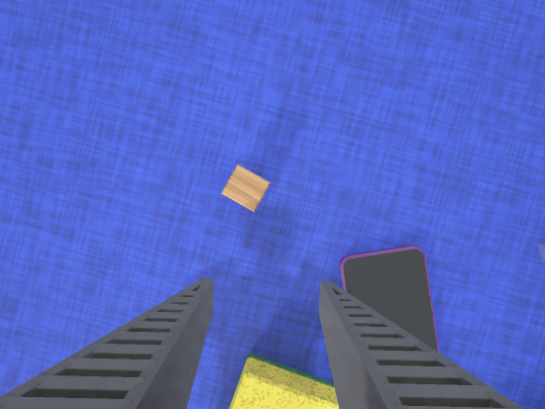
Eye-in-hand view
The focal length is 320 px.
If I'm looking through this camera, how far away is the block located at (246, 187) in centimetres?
23.5 centimeters
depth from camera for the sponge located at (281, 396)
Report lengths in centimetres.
24.4 centimeters
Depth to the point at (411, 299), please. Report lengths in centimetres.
26.1 centimeters
